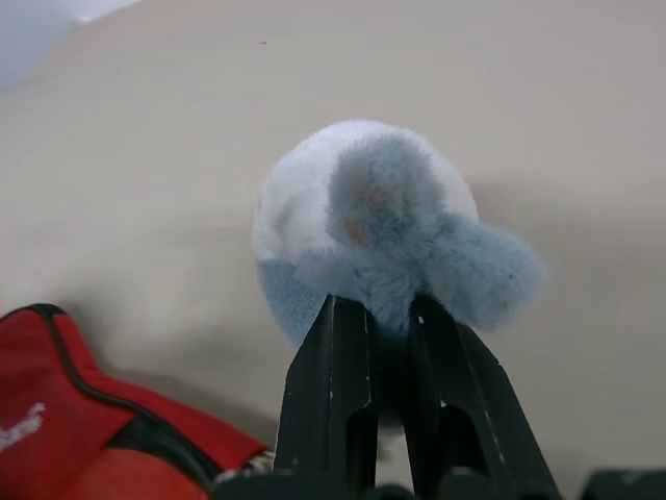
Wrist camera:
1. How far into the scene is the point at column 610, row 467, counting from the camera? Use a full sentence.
The photo places the point at column 610, row 467 at a depth of 0.100 m.
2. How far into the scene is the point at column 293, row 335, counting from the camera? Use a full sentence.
The photo places the point at column 293, row 335 at a depth of 0.099 m.
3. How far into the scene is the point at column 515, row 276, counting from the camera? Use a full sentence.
The photo places the point at column 515, row 276 at a depth of 0.071 m.
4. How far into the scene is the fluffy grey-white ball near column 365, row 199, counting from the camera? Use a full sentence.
The photo places the fluffy grey-white ball near column 365, row 199 at a depth of 0.072 m.
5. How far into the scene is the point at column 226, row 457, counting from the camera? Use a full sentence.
The photo places the point at column 226, row 457 at a depth of 0.125 m.
